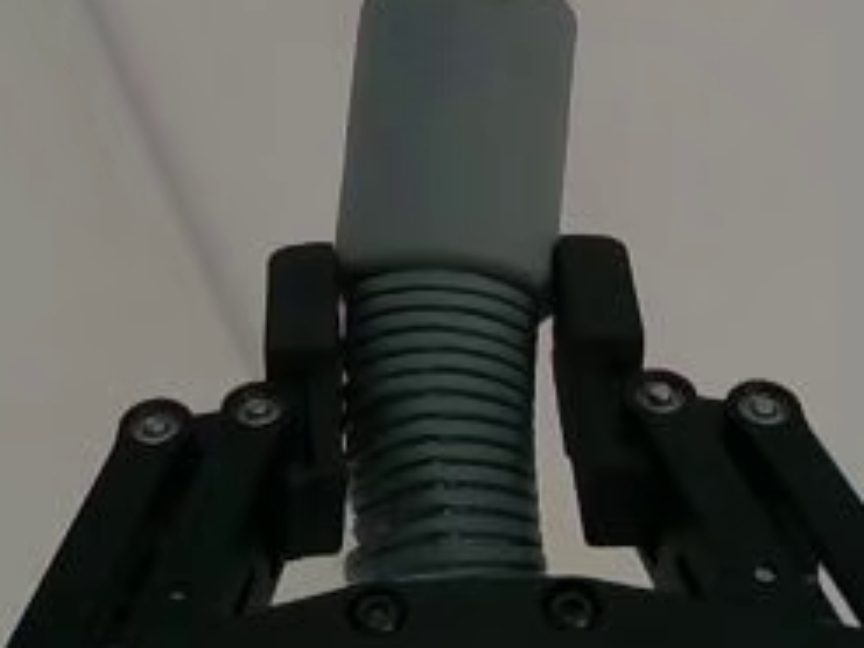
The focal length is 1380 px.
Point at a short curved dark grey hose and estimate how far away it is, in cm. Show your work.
Position in the image: (484, 267)
Edges: (342, 268), (549, 280)
Apparent size = sqrt((549 - 342)^2 + (280 - 268)^2) = 207 px
Real size: about 2.4 cm
Depth = focal length * real size / apparent size = 1380 * 2.4 / 207 = 16.0 cm
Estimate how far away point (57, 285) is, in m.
0.45
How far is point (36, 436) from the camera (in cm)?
40.3
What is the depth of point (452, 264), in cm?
16.0
